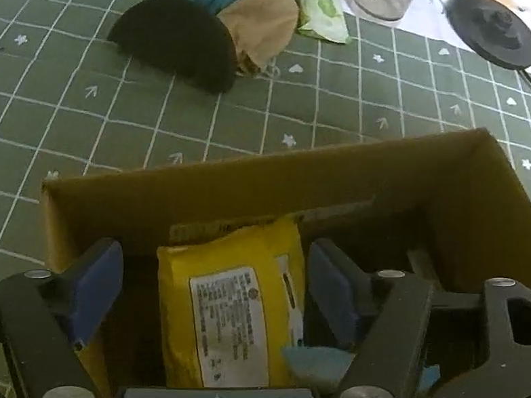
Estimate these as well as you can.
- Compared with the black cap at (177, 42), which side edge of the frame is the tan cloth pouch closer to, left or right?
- right
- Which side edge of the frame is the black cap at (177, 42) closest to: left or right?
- left
